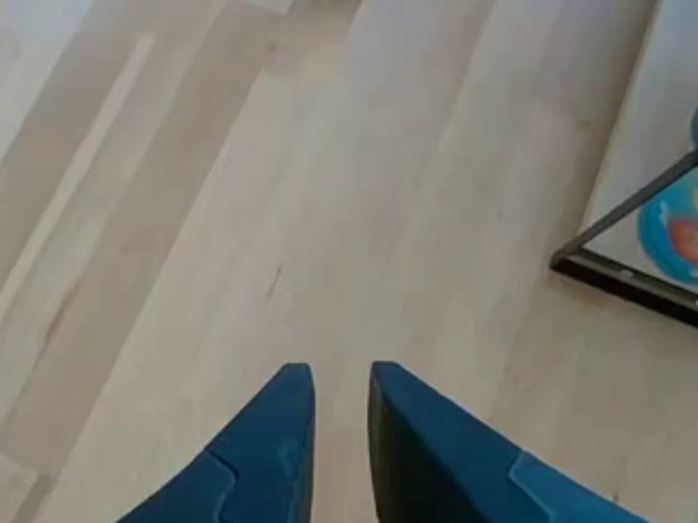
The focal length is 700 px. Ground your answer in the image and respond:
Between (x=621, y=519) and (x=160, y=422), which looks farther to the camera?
(x=160, y=422)

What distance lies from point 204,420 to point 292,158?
19.1cm

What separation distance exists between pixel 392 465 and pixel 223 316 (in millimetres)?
385

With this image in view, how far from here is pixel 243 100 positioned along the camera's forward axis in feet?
1.66

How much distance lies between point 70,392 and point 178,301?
0.09 metres

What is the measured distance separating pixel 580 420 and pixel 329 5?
345mm

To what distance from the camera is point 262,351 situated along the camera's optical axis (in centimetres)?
46.0

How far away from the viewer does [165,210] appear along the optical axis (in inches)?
18.88

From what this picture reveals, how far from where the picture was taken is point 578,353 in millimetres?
478

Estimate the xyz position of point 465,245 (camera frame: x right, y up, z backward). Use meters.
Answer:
(0.078, 0.011, -0.492)

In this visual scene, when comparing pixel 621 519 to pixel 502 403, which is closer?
pixel 621 519

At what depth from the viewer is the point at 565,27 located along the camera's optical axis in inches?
21.44

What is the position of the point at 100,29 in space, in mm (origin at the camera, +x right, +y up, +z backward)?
(-188, 176, -513)

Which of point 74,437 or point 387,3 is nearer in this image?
point 74,437

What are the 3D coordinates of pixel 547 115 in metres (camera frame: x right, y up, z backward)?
(0.141, 0.105, -0.523)

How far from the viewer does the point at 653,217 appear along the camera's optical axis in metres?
0.44

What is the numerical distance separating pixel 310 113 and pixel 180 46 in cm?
11.1

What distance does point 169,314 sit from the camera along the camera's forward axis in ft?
1.51

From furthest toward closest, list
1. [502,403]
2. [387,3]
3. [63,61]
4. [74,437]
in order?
1. [387,3]
2. [63,61]
3. [502,403]
4. [74,437]

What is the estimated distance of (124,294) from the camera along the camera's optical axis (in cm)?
46.1

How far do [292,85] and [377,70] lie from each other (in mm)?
63

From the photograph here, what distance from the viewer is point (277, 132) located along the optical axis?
50.2 centimetres

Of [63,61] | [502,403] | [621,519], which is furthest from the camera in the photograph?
[63,61]
